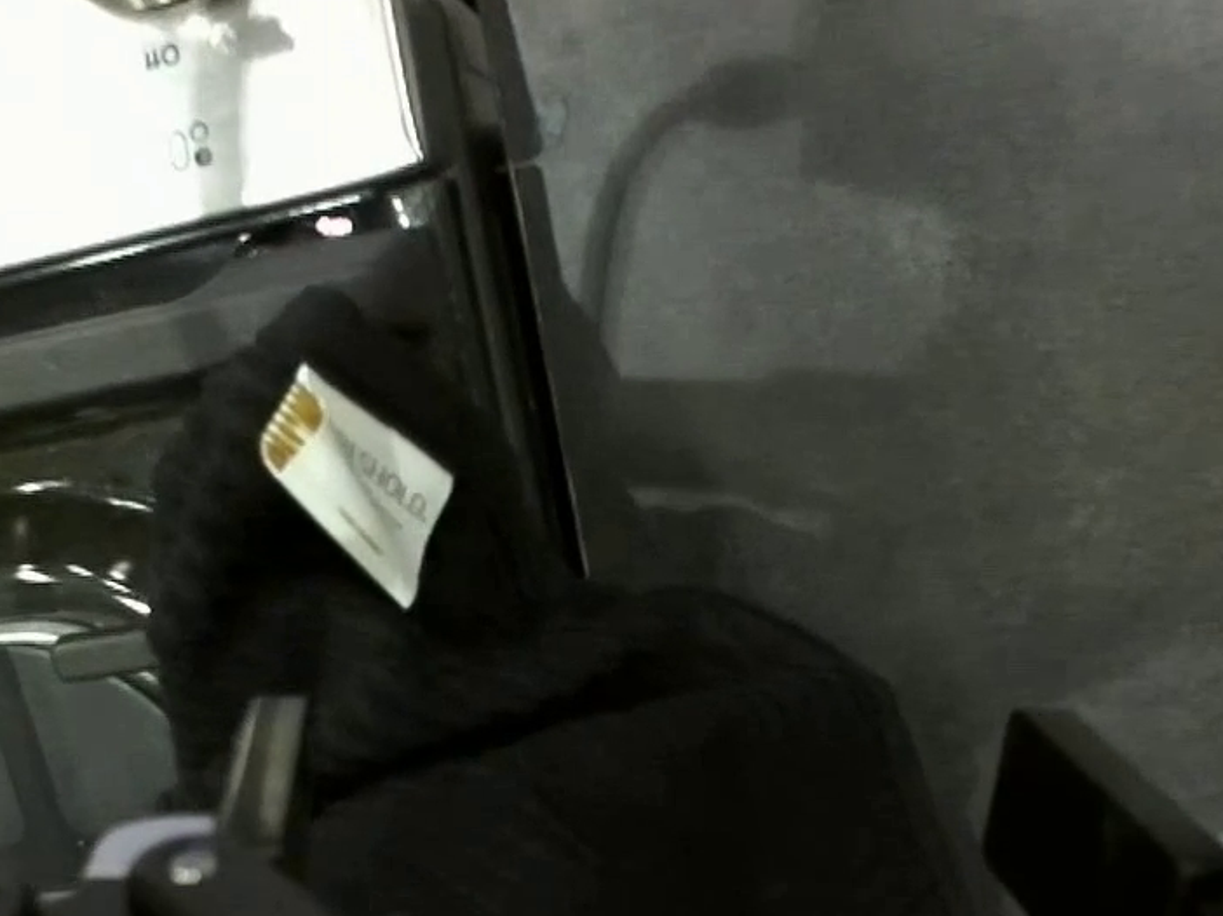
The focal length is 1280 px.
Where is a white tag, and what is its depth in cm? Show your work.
Location: (366, 486)
Opposite edges: (277, 409), (427, 541)
Span in pixels = √((427 - 277)² + (541 - 409)²) = 200 px
Real span ≈ 3.7 cm
Distance from the camera = focal length × real span / span in pixels = 1280 × 3.7 / 200 = 23.7 cm
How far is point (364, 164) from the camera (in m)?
0.25
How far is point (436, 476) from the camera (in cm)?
23.9
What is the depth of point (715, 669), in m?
0.26
